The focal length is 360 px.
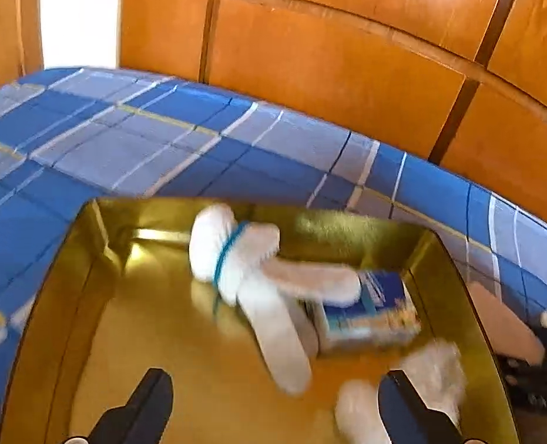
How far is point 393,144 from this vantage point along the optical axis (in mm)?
488

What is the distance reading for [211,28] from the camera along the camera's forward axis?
0.497 metres

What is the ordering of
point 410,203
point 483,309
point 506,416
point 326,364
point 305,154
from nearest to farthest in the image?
point 506,416 < point 326,364 < point 483,309 < point 410,203 < point 305,154

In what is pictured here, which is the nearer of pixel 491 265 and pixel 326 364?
pixel 326 364

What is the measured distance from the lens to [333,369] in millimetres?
215

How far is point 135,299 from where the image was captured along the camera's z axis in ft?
0.762

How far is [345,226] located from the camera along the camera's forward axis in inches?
10.55

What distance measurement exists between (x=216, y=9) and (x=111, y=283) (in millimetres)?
439

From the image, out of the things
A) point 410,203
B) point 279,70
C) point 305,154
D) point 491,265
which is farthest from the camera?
point 279,70

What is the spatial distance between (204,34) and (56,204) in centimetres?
36.5

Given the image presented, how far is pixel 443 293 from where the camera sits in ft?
0.802

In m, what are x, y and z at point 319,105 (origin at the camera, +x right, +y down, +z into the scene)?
(0.066, -0.170, 0.502)

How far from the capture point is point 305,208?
0.259m

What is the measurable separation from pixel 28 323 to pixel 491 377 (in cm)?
26.8

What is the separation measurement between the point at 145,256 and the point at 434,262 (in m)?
0.223

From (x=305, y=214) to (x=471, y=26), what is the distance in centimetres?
33.8

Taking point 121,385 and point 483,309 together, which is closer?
point 121,385

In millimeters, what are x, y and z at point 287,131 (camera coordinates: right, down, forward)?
(17, -114, 444)

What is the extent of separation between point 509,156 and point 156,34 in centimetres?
58.6

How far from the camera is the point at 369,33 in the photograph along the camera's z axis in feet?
1.361

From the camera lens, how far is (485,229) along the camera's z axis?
37.5 cm

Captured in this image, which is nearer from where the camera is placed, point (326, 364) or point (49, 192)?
point (326, 364)

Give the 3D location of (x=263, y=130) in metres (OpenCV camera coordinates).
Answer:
(-0.012, -0.114, 0.439)
